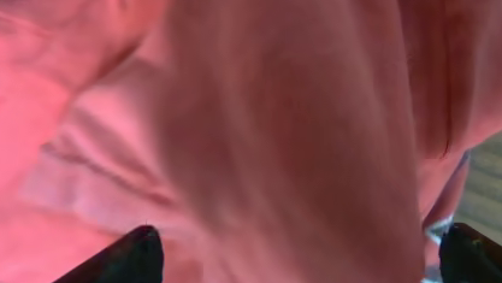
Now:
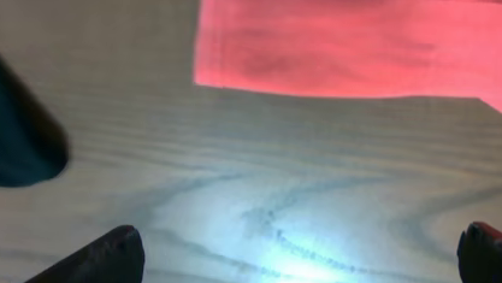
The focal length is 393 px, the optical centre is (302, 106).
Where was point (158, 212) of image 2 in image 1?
out of view
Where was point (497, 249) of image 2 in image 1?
on the gripper
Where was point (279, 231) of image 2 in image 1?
out of view
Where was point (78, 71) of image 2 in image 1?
out of view
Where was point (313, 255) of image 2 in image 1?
out of view
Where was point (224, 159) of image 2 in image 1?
out of view
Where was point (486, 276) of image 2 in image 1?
on the gripper
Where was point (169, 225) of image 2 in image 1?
out of view
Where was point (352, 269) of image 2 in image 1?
out of view
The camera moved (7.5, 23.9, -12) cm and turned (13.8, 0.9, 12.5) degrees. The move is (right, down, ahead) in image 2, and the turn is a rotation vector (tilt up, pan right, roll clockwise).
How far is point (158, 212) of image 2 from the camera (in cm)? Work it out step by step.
Same point in image 1: out of view, so can't triangulate
Depth by eye: about 28.5 cm
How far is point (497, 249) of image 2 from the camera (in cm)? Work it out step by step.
Same point in image 1: it moves with the camera, so can't triangulate
Depth by eye: about 7.9 cm
